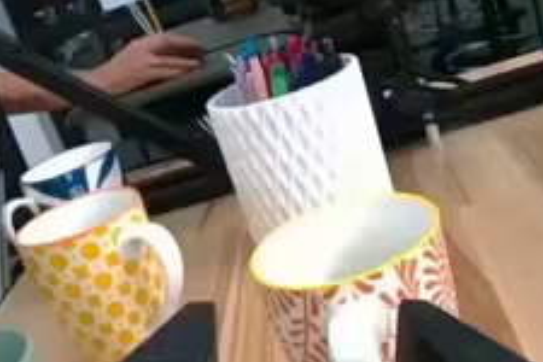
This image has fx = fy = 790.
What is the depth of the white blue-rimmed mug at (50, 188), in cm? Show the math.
Real span ≈ 10.2 cm
Endpoints: (2, 212), (117, 156)
Apparent span = sqrt((117 - 2)^2 + (212 - 156)^2) = 128 px
Distance from the camera = focal length * real span / apparent span = 790 * 10.2 / 128 = 63.0 cm
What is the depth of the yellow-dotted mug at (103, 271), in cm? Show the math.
Real span ≈ 8.7 cm
Endpoints: (53, 306), (165, 230)
Apparent span = sqrt((165 - 53)^2 + (306 - 230)^2) = 135 px
Distance from the camera = focal length * real span / apparent span = 790 * 8.7 / 135 = 50.9 cm
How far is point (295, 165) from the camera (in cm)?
55.9
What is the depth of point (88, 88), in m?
0.78
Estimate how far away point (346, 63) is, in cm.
58.0
